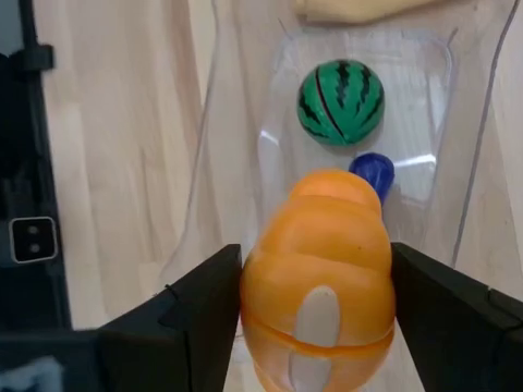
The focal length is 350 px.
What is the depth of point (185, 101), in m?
0.326
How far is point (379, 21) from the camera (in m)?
0.278
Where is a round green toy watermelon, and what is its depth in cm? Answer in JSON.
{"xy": [340, 94], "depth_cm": 22.5}
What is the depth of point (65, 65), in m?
0.363
